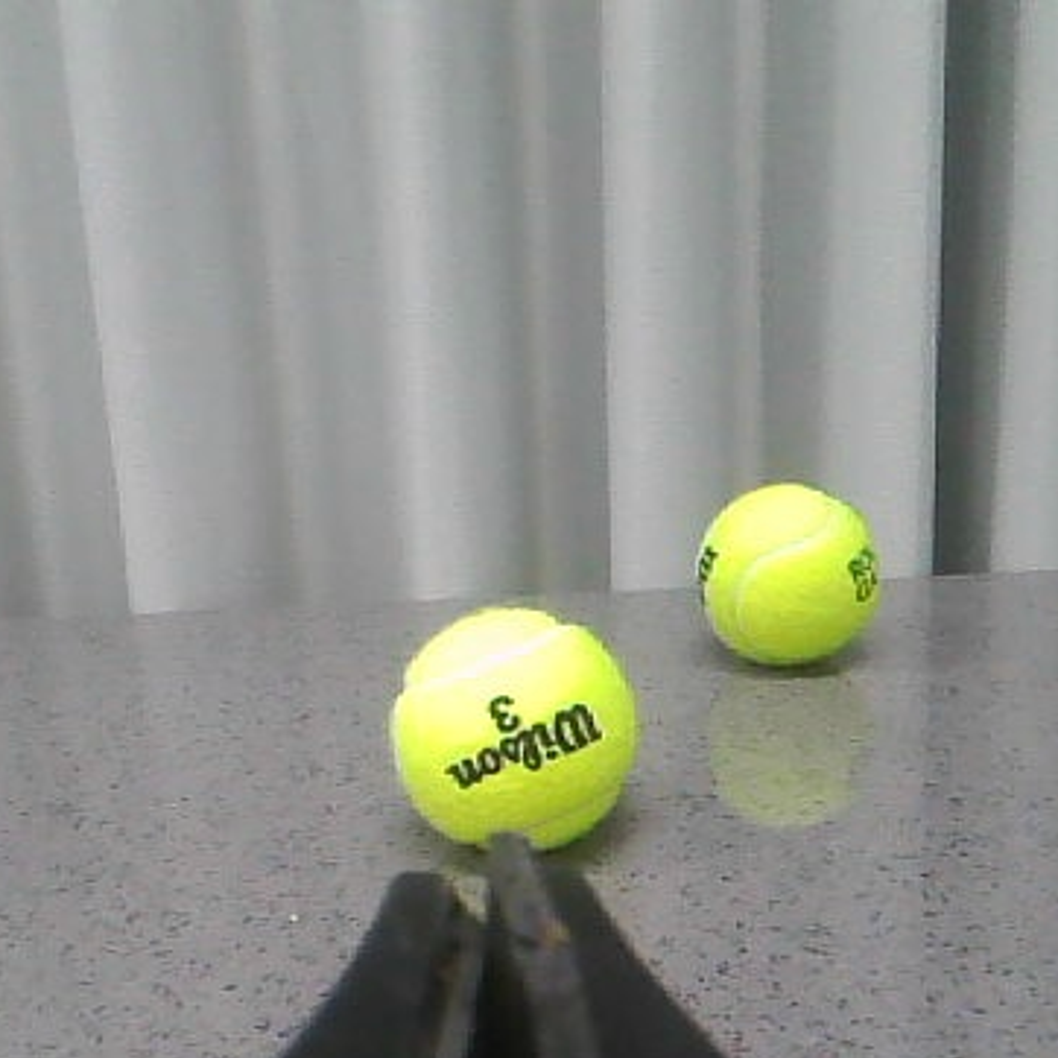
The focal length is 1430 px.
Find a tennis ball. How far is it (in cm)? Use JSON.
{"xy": [512, 714], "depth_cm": 37.0}
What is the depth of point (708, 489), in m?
0.663
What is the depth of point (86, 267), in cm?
64.6
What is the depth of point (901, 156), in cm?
60.9
